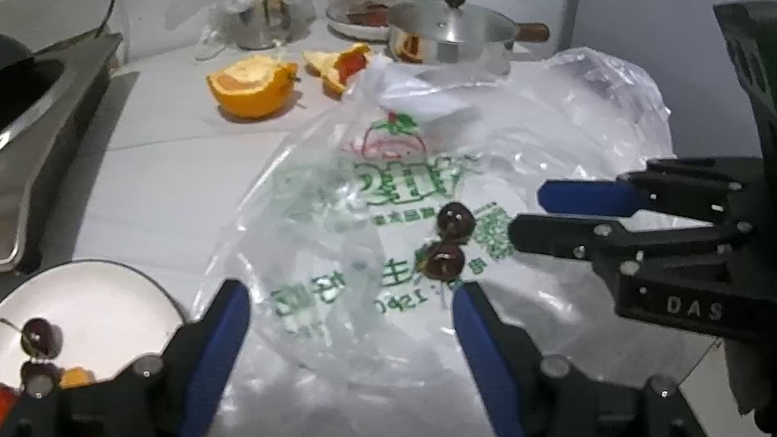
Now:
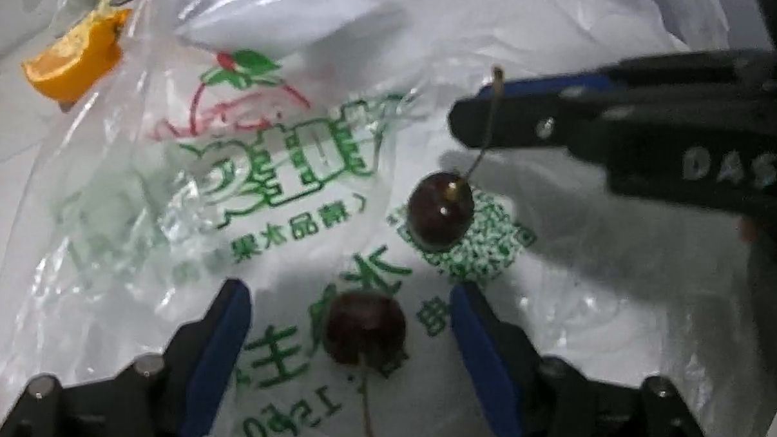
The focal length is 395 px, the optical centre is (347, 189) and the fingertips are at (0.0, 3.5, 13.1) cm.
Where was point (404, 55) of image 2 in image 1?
[475, 133]
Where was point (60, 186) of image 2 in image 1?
[292, 162]
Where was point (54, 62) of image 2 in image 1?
[234, 83]
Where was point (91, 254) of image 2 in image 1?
[284, 210]
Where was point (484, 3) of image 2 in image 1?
[522, 109]
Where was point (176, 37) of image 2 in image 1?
[373, 99]
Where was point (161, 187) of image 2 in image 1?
[331, 181]
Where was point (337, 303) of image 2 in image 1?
[431, 250]
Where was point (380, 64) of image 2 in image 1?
[462, 136]
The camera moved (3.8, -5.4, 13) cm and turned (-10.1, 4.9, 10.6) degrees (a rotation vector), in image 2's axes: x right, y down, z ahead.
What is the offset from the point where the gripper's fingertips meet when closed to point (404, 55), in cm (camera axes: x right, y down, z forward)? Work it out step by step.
Same point in image 1: (475, 133)
Lens distortion: too large to triangulate
Depth by eye ≈ 16.9 cm
Right of the camera ≈ 2.6 cm
Down from the camera ≈ -6.0 cm
Offset = (right, down, depth) - fingertips = (2.6, -6.0, 16.9) - (0.0, 3.5, 13.1) = (2.6, -9.5, 3.8) cm
If I closed now, would that point be between the fingertips? no
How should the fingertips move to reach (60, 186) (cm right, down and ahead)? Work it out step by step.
Same point in image 1: (292, 162)
Lens distortion: too large to triangulate
Depth by eye ≈ 11.2 cm
Right of the camera ≈ -10.1 cm
Down from the camera ≈ -0.1 cm
Offset = (right, down, depth) - fingertips = (-10.1, -0.1, 11.2) - (0.0, 3.5, 13.1) = (-10.1, -3.6, -1.9) cm
If I closed now, would that point be between the fingertips? no
